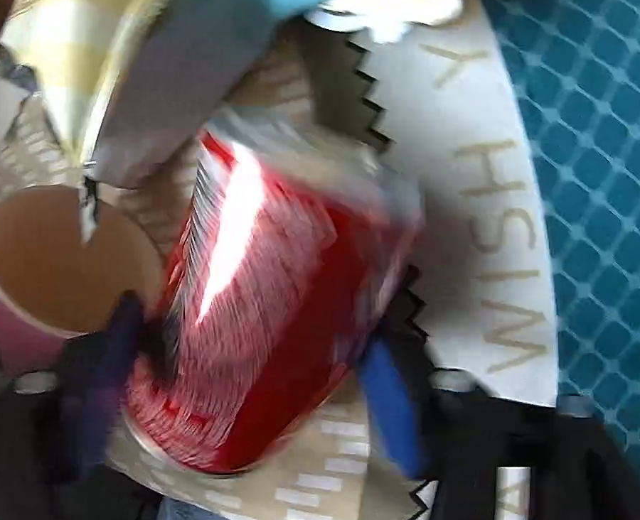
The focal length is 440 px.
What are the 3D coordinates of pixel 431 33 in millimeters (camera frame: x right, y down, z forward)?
(35, -64, 113)

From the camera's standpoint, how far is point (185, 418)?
0.099 meters

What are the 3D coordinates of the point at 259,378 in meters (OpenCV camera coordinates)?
(-0.012, 0.026, 0.091)

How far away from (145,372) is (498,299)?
3.82 inches

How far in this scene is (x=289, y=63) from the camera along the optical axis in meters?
0.132

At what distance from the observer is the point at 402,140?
0.122 metres

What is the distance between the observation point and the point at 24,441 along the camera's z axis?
55 millimetres

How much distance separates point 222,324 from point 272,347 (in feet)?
0.037

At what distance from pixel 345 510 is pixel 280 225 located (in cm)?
11.5

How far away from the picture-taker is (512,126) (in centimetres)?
10.9

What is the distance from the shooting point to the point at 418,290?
0.127m

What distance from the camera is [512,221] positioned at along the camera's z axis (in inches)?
4.46

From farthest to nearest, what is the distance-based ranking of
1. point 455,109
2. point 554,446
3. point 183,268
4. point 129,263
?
1. point 129,263
2. point 455,109
3. point 183,268
4. point 554,446

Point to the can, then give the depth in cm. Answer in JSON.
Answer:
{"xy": [274, 321], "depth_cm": 8.6}

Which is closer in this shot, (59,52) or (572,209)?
(59,52)

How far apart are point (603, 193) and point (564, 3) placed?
5.4 centimetres

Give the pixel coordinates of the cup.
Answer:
(62, 278)

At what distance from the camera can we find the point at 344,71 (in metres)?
0.125

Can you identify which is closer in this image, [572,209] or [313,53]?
[572,209]
